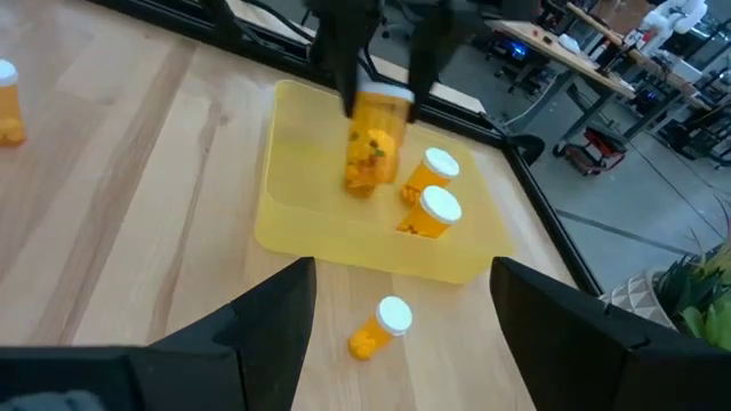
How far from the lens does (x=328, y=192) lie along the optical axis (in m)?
0.407

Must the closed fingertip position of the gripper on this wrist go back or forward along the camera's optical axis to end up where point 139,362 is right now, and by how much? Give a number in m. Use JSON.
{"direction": "back", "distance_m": 0.072}

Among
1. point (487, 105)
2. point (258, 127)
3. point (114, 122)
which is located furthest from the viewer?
point (487, 105)

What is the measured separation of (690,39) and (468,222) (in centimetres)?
416.5

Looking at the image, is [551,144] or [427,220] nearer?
[427,220]

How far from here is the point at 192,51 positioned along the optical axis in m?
0.465

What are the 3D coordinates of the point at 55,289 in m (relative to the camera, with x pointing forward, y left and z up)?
(0.232, 0.198, -0.052)

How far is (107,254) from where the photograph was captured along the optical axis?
0.261 metres

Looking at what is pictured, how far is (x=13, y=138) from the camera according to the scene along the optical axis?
27.8 centimetres

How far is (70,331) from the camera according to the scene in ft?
0.727

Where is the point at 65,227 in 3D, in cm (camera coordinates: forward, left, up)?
(25.9, 21.4, -1.5)

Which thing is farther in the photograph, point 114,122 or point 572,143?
point 572,143

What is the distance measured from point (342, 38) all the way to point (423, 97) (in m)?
0.073

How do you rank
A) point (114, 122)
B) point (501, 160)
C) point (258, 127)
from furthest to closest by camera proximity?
point (501, 160)
point (258, 127)
point (114, 122)

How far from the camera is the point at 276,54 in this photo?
0.516 metres

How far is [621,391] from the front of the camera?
2.30 inches

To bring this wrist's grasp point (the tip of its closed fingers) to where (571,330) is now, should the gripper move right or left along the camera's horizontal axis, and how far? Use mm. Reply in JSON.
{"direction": "right", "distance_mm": 29}

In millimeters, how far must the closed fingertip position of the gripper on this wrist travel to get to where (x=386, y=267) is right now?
255

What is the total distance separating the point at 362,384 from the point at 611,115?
4.267 meters

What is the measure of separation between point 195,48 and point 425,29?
0.350 metres

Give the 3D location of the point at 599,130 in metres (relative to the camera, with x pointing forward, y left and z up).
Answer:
(3.195, -2.021, 0.667)

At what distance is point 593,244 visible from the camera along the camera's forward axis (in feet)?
8.036

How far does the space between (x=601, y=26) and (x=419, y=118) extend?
10.675 feet

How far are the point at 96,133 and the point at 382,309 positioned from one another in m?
0.292

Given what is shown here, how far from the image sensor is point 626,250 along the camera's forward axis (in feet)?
8.524

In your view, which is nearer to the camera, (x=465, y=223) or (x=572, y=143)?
(x=465, y=223)

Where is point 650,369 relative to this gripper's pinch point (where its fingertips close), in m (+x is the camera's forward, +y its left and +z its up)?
(-0.056, -0.031, -0.005)
